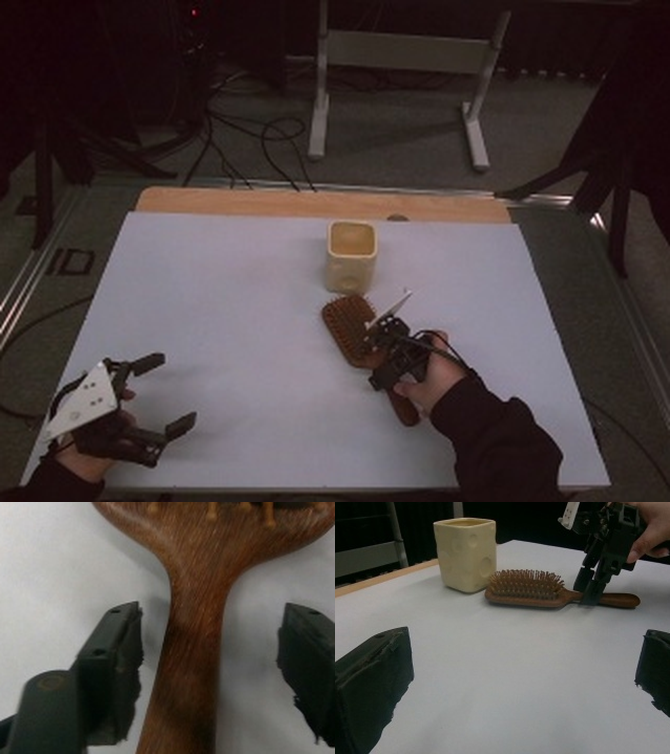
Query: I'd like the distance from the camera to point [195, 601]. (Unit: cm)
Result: approx. 8.1 cm
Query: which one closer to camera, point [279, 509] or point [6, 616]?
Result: point [279, 509]
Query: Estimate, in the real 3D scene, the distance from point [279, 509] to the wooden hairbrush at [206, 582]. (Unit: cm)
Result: approx. 2.6 cm
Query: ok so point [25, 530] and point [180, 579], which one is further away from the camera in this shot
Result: point [25, 530]
